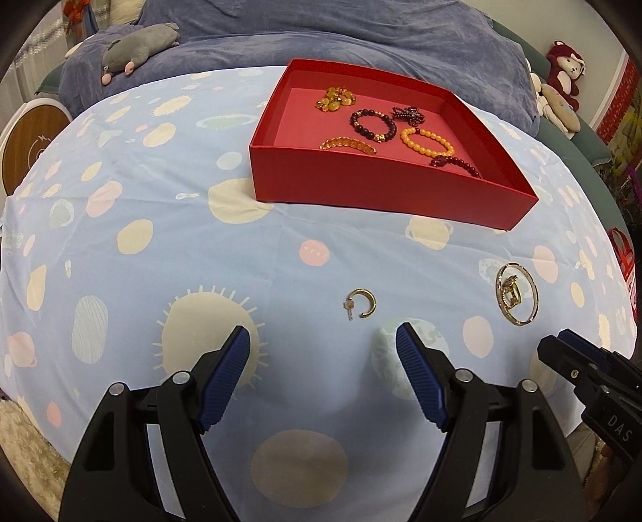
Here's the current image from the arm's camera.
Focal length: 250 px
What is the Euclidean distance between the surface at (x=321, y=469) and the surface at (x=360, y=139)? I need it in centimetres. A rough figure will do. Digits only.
28

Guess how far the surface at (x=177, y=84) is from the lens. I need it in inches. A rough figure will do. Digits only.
12

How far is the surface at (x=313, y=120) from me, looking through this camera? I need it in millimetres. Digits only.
243

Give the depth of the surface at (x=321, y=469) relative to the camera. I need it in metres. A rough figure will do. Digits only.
0.09

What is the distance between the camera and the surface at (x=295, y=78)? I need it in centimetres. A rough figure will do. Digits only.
28

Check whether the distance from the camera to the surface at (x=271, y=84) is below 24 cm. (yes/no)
no

